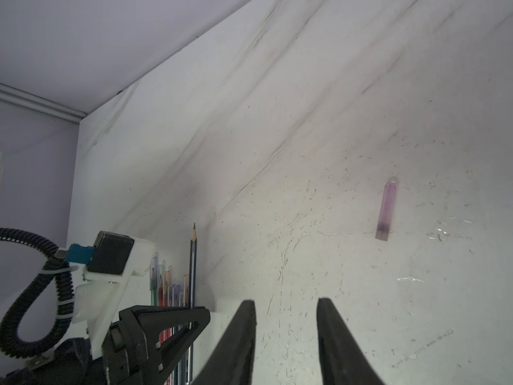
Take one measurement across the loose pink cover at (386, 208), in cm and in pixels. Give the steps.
Real span: about 5.0 cm
Opposite edges: (381, 239), (391, 180)
Span in pixels = sqrt((391 - 381)^2 + (239 - 180)^2) = 60 px
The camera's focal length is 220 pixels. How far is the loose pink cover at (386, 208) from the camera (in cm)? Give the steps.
Distance = focal length * real span / span in pixels = 220 * 5.0 / 60 = 18.3 cm
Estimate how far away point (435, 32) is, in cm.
19.2
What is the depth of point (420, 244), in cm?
17.8
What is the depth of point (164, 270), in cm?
33.4
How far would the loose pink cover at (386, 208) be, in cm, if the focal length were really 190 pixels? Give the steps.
Distance = focal length * real span / span in pixels = 190 * 5.0 / 60 = 15.8 cm
